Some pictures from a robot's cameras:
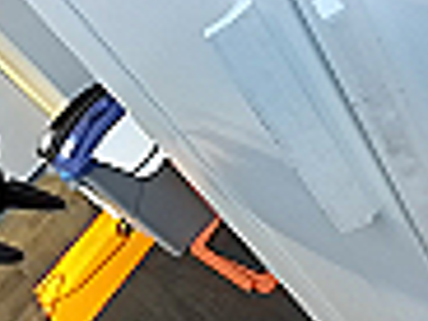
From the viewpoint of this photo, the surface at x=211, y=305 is 151.7 cm away.
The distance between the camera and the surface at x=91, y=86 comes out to 187.0 cm.
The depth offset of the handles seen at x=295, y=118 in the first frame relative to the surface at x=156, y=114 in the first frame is -24.3 cm.
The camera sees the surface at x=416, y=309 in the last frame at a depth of 45.9 cm.
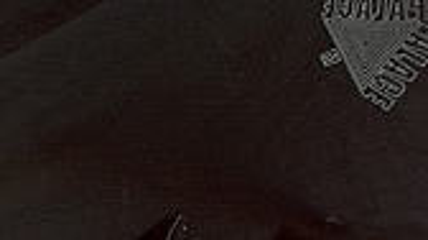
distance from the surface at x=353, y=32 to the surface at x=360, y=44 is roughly 0.9 cm
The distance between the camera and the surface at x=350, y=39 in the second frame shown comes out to 14.0 cm.
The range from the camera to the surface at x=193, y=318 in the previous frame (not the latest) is 151.8 cm.
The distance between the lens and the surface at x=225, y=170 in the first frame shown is 51.2 cm.
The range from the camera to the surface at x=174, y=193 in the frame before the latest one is 169.5 cm.
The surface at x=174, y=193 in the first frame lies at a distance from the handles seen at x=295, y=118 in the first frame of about 144.4 cm.
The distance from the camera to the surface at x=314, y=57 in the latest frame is 14.2 cm.
